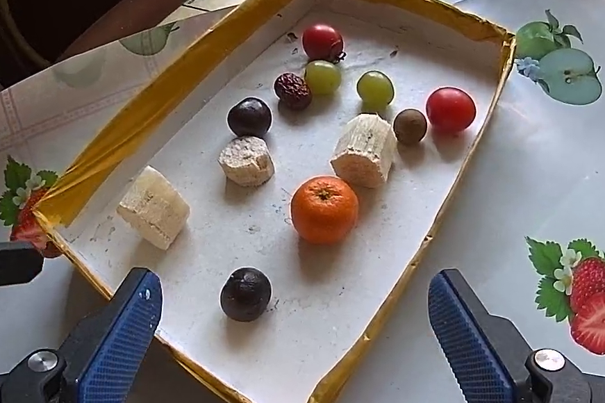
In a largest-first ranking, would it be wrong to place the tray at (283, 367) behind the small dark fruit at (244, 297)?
Yes
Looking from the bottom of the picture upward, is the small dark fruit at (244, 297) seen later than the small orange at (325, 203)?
No
